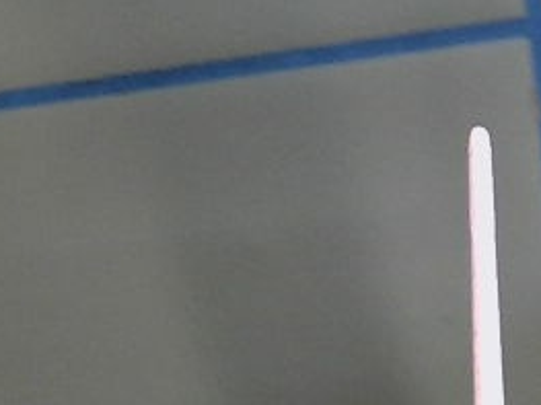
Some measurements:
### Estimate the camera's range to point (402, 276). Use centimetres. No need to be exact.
47 centimetres, roughly.

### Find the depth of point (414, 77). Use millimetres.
About 471 millimetres from the camera.

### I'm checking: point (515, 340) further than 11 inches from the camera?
yep

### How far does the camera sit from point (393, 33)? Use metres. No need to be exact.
Close to 0.47 metres.

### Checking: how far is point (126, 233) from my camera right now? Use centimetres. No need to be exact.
It's 51 centimetres away.

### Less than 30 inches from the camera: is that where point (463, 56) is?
yep

